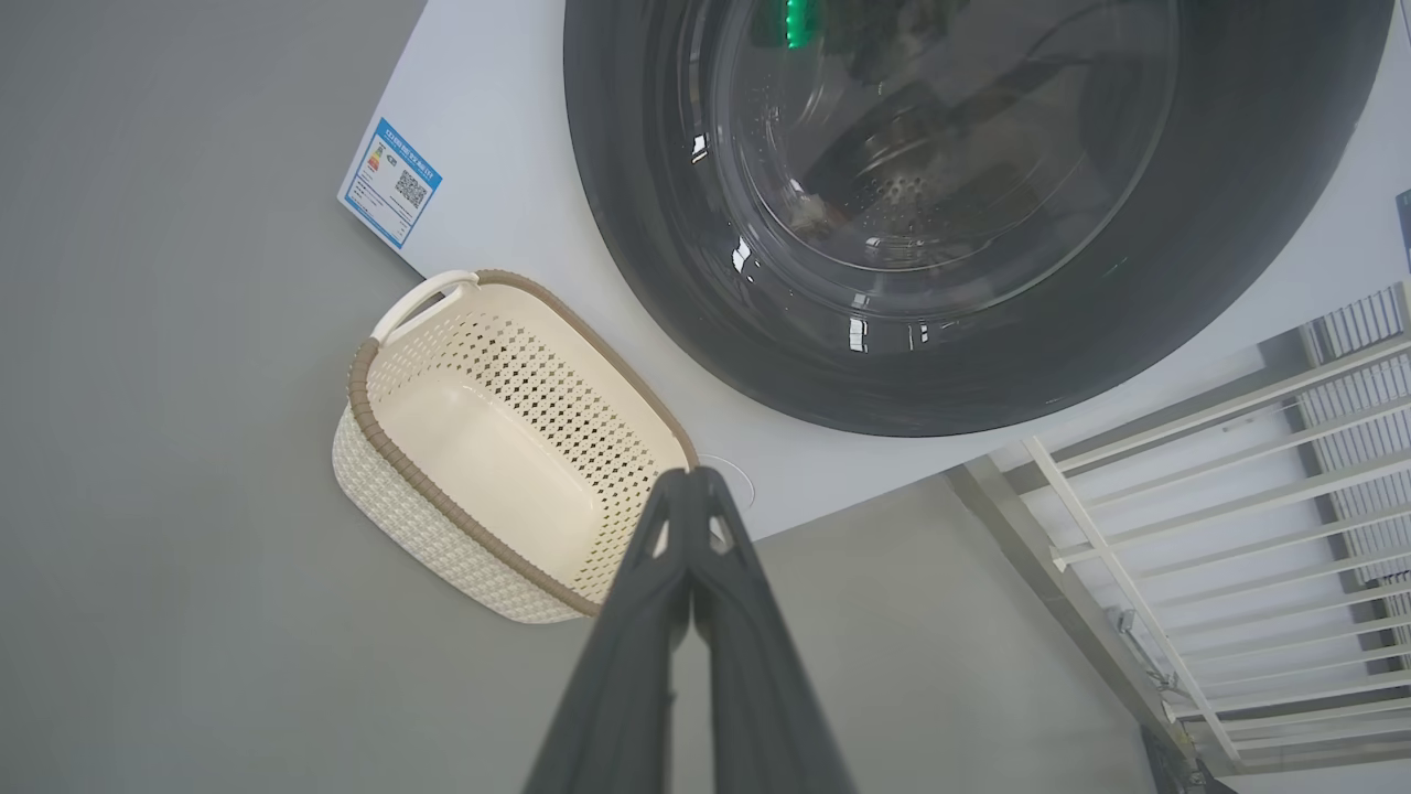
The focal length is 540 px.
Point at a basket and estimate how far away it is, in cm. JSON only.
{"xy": [507, 442], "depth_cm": 53.5}
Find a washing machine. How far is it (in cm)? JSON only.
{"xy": [913, 222], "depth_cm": 40.9}
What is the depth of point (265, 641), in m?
0.34
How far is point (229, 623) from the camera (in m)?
0.33
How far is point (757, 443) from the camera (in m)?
0.55
